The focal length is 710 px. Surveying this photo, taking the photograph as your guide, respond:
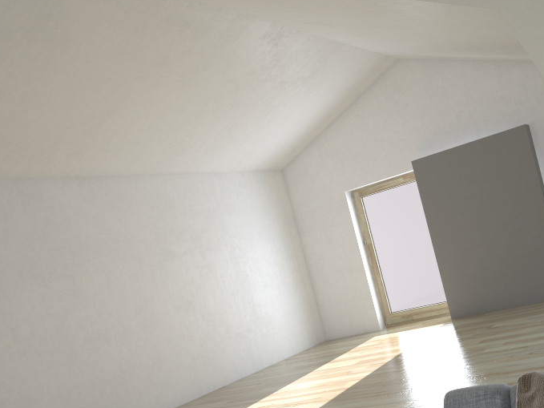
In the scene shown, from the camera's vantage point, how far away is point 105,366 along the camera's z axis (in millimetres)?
7554

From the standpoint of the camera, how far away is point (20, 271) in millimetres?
7105

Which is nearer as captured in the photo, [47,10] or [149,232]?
[47,10]

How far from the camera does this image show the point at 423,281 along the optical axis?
10.3 m

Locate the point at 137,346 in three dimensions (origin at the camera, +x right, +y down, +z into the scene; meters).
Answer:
(-1.50, 1.59, 7.98)

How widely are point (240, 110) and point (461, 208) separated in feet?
10.4

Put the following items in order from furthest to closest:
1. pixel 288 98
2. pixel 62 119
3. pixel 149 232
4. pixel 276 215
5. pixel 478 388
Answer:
pixel 276 215 → pixel 288 98 → pixel 149 232 → pixel 62 119 → pixel 478 388

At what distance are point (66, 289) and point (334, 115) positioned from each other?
192 inches

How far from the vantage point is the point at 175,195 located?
9.18 metres

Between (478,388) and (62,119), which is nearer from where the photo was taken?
(478,388)

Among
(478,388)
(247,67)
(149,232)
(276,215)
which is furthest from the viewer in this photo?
(276,215)

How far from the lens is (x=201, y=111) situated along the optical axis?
8.29 meters

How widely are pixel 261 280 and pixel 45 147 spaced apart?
3.90m

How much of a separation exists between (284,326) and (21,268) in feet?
13.9

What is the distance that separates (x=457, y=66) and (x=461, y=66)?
55 millimetres

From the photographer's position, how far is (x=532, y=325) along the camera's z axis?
7.17 meters

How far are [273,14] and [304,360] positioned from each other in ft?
14.9

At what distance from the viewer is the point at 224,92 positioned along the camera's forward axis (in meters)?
8.21

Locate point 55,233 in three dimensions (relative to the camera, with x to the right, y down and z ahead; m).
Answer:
(-2.22, 0.32, 7.57)

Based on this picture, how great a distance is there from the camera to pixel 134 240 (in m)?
8.41

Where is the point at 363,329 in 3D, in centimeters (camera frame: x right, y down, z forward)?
(139, 191, 1066)

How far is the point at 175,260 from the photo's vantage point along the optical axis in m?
8.85

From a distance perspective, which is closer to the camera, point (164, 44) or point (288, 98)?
point (164, 44)
